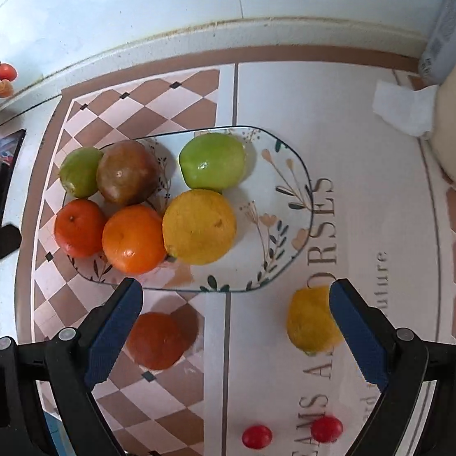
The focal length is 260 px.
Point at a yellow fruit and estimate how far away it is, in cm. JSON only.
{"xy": [198, 220], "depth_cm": 18.7}
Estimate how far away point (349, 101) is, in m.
0.267
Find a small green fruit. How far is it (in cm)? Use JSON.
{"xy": [77, 174], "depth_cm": 22.2}
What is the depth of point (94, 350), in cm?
6.5
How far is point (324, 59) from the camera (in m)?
0.288
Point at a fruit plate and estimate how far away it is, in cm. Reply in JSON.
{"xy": [272, 201], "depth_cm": 24.0}
